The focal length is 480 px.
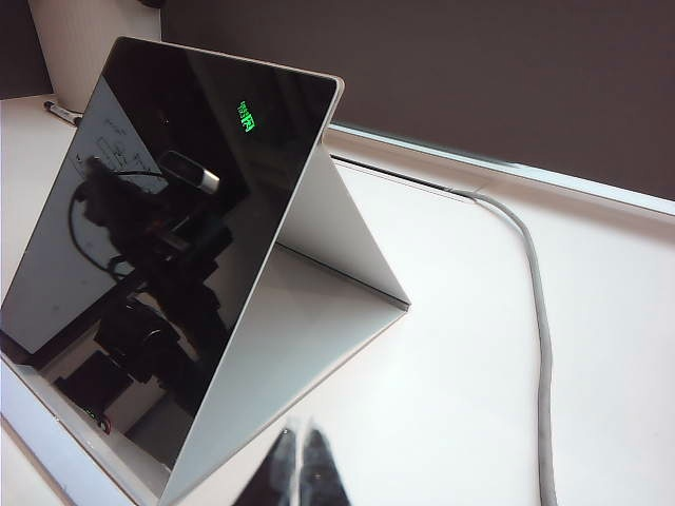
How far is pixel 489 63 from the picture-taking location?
2.171 ft

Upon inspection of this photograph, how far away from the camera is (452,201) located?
61.5 cm

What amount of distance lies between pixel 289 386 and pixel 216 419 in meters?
0.05

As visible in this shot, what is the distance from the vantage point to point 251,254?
9.61 inches

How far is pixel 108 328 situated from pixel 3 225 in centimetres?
29.1

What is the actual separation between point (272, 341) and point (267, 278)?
86 millimetres

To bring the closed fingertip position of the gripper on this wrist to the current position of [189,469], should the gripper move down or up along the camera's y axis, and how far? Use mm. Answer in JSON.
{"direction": "down", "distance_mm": 73}

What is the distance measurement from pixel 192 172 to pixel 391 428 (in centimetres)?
19.3

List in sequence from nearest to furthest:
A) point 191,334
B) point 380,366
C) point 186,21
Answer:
point 191,334
point 380,366
point 186,21

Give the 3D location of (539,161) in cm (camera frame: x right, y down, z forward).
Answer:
(27.8, -13.0, 68.7)

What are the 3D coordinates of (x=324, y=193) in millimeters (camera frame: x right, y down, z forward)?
(-12, -36, 294)

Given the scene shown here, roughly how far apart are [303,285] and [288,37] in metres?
0.59

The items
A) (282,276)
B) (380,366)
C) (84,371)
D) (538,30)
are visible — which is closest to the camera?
(84,371)

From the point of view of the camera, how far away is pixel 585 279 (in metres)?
0.46

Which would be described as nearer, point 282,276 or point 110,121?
point 110,121

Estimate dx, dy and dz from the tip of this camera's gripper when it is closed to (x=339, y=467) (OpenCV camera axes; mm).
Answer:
(6, 76, 160)

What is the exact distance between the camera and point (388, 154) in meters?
0.78

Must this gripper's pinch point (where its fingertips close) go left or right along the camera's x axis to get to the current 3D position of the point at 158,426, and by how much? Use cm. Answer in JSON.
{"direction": "left", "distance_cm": 9.1}

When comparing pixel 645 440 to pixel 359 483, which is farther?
pixel 645 440

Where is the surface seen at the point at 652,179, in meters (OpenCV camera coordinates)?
(0.389, -0.092, 0.609)

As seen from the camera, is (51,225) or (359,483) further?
(51,225)

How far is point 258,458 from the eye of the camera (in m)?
0.27

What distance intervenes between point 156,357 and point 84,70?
720 millimetres

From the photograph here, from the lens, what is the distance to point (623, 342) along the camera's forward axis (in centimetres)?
38.5

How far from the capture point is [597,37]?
1.875ft

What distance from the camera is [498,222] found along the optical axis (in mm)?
567

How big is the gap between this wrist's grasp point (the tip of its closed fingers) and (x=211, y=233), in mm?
168
